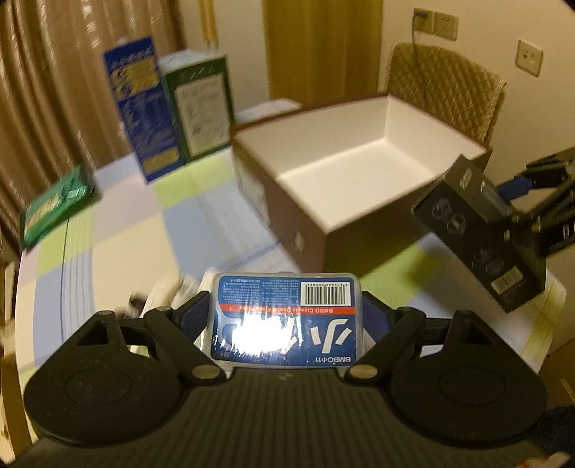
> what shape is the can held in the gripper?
It's a short, round cylinder.
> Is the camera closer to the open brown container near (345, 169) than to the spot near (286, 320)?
nope
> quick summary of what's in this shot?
A gripper holds a blue-labelled can over a table with a checked cloth, an open box and other packages, while another robot hand at the right holds a dark package.
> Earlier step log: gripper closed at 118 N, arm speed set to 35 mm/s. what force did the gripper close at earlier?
118 N
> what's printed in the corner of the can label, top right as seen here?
a black and white barcode
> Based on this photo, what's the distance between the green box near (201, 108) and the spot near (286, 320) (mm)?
472 mm
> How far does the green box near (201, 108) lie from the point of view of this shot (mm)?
462 mm
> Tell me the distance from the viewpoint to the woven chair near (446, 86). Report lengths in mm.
634 mm
